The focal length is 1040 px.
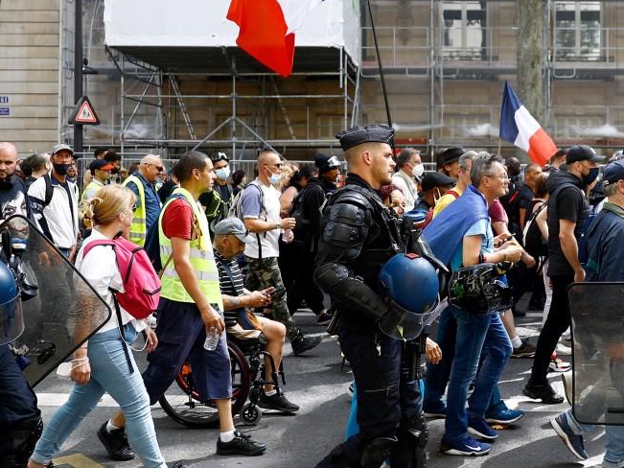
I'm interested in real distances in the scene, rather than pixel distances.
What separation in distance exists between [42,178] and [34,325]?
5271mm

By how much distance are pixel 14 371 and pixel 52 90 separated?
819 inches

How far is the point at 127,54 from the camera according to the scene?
19333mm

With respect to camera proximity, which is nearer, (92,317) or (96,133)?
(92,317)

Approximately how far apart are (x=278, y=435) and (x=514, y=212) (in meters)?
4.83

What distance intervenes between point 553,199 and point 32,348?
372 centimetres

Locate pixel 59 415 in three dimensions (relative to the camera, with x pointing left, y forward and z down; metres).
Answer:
(1.34, 5.88, 0.97)

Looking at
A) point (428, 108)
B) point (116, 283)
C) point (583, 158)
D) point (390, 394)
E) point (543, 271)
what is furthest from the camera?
point (428, 108)

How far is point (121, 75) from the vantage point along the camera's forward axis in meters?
20.3

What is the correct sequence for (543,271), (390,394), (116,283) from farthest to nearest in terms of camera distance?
(543,271) > (116,283) > (390,394)

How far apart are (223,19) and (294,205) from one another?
7441mm

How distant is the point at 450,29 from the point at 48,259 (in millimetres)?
16802

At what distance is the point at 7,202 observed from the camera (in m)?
9.17

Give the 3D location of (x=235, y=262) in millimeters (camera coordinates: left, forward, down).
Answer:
(549, 7743, 201)

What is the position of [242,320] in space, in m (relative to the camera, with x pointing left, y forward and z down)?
(0.47, 7.36, 0.59)

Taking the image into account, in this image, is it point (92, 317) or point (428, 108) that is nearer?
point (92, 317)

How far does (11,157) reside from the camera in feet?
29.8

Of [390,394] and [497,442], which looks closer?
[390,394]

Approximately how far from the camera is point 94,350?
5508 millimetres

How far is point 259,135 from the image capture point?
21.1m

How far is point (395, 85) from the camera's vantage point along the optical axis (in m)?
21.0

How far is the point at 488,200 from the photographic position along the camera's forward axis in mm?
6833

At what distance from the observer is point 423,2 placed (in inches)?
817
